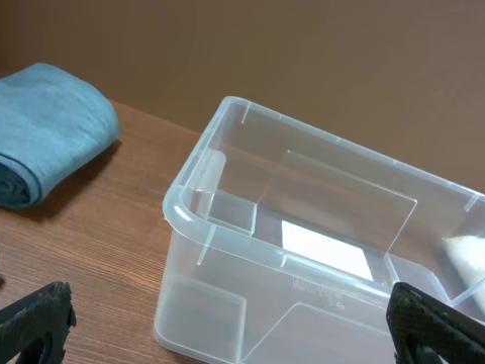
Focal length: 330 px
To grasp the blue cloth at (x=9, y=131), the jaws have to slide left.
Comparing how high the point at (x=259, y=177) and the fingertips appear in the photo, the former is higher.
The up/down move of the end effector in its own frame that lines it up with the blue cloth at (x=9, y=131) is 1in down.
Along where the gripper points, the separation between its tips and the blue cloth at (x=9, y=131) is 10in.
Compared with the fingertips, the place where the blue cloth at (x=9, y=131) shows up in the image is higher.
